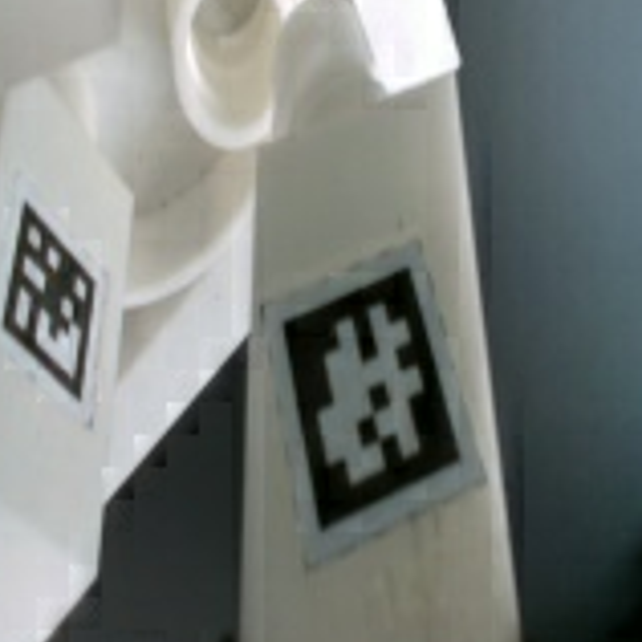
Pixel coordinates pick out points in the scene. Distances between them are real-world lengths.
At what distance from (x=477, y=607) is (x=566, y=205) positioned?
220mm

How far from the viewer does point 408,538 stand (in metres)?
0.08

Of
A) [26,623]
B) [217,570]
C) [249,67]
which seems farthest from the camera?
[217,570]

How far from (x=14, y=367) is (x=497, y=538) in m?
0.10

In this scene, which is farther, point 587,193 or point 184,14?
point 587,193

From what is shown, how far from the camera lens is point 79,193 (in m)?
0.17

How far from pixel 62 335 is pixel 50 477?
0.02 m

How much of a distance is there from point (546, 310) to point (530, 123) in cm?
6.6

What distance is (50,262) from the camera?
0.15 meters

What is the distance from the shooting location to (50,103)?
0.17 m

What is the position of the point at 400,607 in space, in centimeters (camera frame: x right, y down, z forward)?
(0.9, 1.9, 7.6)

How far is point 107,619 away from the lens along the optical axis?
0.29m

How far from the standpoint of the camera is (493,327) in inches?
11.39

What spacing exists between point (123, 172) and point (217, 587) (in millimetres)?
146

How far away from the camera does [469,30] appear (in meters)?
0.23

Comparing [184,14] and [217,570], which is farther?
[217,570]

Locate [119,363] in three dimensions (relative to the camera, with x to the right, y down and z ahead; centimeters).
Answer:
(-6.4, 0.8, 20.5)

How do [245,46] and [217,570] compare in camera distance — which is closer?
[245,46]

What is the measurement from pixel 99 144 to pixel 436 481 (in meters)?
0.15

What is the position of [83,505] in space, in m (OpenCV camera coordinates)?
(-0.053, 0.023, 0.143)

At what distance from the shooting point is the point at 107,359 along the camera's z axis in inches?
6.29

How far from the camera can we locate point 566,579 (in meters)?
0.41

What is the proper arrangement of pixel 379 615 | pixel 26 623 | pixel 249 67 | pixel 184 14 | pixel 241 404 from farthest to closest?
pixel 241 404 → pixel 249 67 → pixel 184 14 → pixel 26 623 → pixel 379 615
